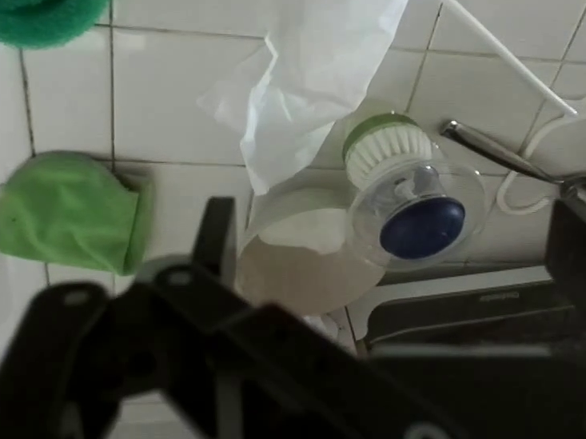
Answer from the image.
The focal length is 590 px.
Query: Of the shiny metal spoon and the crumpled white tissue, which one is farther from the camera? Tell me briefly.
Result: I'd go with the shiny metal spoon.
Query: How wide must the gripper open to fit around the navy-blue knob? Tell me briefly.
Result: The navy-blue knob: about 0.057 m.
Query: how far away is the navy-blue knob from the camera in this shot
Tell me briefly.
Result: 0.373 m or so.
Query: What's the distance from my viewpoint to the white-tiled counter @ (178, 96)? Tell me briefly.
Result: About 0.425 m from the camera.
